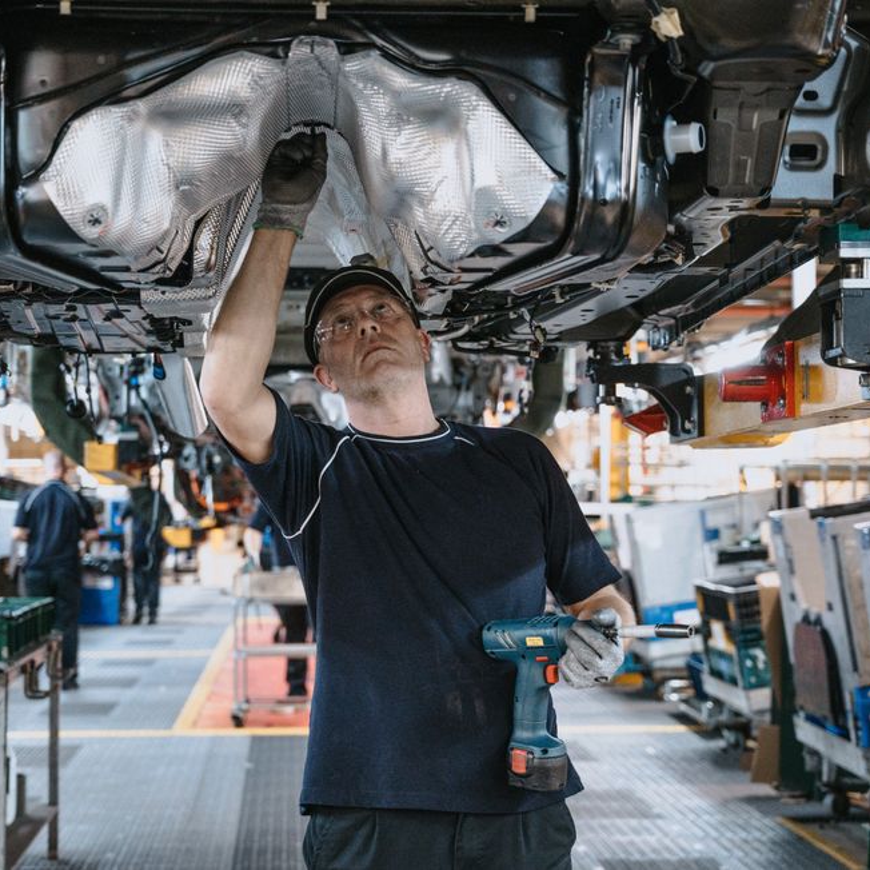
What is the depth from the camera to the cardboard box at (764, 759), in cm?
583.2
